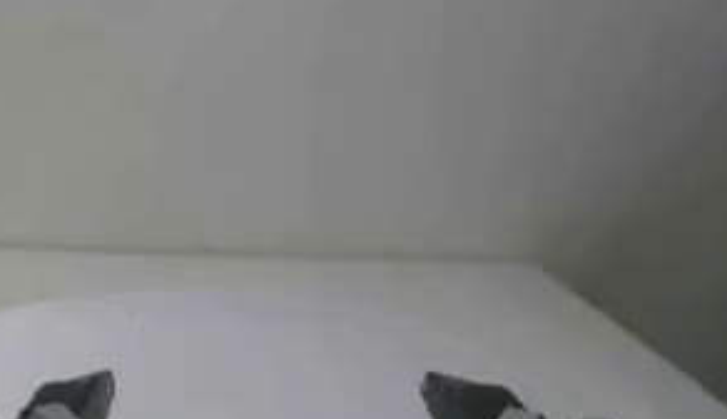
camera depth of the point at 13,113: 56.9cm
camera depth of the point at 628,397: 46.1cm
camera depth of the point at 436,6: 61.4cm
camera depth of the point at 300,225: 63.6cm
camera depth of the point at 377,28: 60.9cm
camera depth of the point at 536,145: 66.0cm
